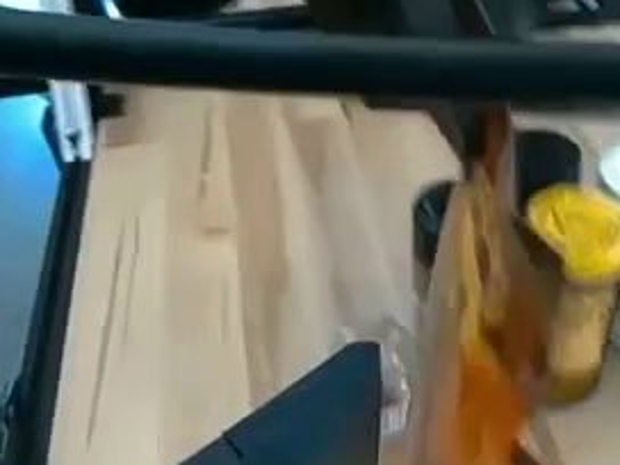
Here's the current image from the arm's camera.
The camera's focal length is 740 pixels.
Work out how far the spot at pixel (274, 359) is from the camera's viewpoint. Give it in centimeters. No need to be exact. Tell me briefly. The spot at pixel (274, 359) sits 41 cm from the camera.
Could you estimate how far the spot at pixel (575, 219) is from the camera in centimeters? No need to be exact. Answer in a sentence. The spot at pixel (575, 219) lies at roughly 30 cm from the camera.
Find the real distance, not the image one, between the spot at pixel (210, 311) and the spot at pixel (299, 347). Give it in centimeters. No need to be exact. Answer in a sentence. The straight-line distance between the spot at pixel (210, 311) and the spot at pixel (299, 347) is 6 cm.
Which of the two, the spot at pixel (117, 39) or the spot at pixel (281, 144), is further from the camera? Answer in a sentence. For the spot at pixel (117, 39) versus the spot at pixel (281, 144), the deeper object is the spot at pixel (281, 144).
